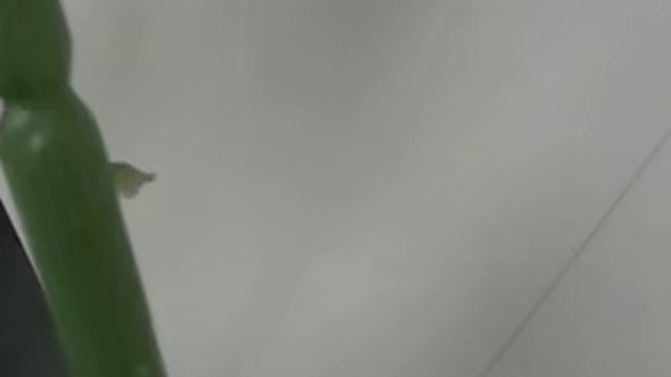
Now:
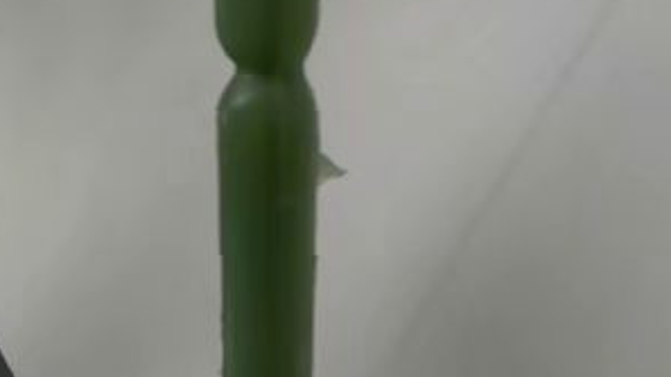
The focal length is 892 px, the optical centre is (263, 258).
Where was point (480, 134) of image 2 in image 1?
[604, 145]
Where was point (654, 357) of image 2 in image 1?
out of view
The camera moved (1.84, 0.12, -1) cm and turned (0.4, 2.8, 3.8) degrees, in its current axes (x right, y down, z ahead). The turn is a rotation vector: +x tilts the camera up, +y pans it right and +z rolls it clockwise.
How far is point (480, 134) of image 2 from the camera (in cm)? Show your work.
In image 1: (604, 145)
Lens distortion: small
With the camera's turn undone = (604, 145) rotated by (-0.4, -2.8, -3.8) degrees = (547, 133)
Disparity in x = 547 − 480 = 67 px
Pixels from centre = 547 − 263 = 284 px
Depth = (focal length × move right − pixels from centre × move ahead) / disparity = (892 × 1.84 − 284 × (-1)) / 67 = (1641.28 − (-284)) / 67 = 1925.28 / 67 = 28.7 cm
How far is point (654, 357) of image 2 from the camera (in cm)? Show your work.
In image 1: out of view, so can't triangulate
Depth ≈ 24.1 cm
